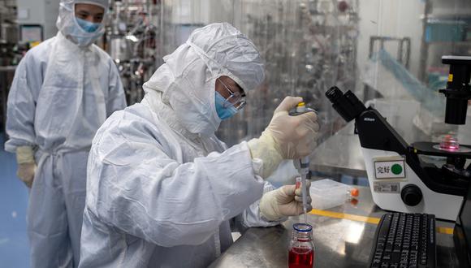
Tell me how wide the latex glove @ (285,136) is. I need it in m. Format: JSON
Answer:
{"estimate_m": 0.11}
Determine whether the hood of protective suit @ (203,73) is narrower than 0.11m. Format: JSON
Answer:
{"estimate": false}
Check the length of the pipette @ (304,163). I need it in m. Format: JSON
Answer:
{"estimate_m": 0.30}
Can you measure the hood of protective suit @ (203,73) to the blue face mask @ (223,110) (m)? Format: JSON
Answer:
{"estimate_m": 0.11}
